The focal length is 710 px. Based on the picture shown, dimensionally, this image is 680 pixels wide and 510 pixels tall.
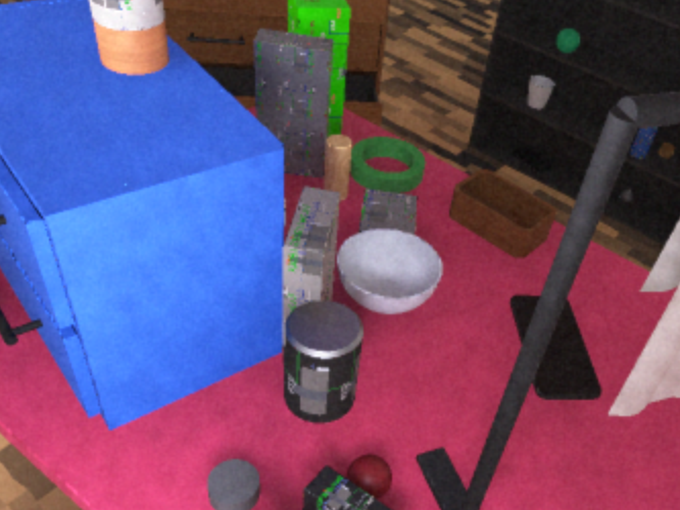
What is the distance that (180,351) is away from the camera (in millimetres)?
685

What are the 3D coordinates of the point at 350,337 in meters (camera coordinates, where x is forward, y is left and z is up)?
(0.655, -0.010, -0.077)

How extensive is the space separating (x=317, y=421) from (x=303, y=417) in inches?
0.59

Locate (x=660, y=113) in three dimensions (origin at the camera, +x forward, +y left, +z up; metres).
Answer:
(0.348, -0.161, 0.071)

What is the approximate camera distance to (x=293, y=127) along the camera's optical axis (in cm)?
98.5

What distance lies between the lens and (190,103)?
65.4 centimetres

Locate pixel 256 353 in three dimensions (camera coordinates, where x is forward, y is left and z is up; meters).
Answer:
(0.755, 0.088, -0.106)

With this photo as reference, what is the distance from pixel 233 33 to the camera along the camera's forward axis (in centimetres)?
192.7

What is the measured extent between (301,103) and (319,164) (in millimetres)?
94

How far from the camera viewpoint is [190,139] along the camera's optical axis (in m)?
0.611

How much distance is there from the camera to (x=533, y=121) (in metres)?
2.591

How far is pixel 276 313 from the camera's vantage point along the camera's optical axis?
0.735 m

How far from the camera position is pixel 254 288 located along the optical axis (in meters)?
0.693

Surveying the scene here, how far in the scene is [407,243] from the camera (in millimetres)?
874
